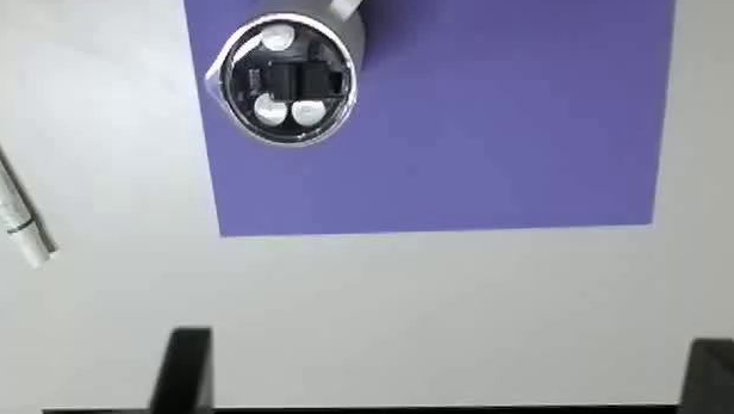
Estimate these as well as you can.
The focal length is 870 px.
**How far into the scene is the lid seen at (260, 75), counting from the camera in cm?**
The lid seen at (260, 75) sits about 54 centimetres away.

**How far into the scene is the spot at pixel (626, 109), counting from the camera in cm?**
The spot at pixel (626, 109) sits about 63 centimetres away.

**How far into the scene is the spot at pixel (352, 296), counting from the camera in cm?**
The spot at pixel (352, 296) sits about 71 centimetres away.

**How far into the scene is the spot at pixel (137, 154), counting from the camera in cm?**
The spot at pixel (137, 154) sits about 66 centimetres away.

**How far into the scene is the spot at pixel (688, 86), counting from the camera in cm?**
The spot at pixel (688, 86) sits about 63 centimetres away.

